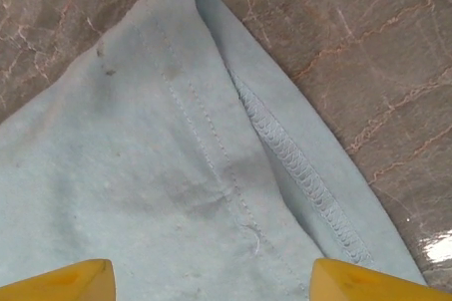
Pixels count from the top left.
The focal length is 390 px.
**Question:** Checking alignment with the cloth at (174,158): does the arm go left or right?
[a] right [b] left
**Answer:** b

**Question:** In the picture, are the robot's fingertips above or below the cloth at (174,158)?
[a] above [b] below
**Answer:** b

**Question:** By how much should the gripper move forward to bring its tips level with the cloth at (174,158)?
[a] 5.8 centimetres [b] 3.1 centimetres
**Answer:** a

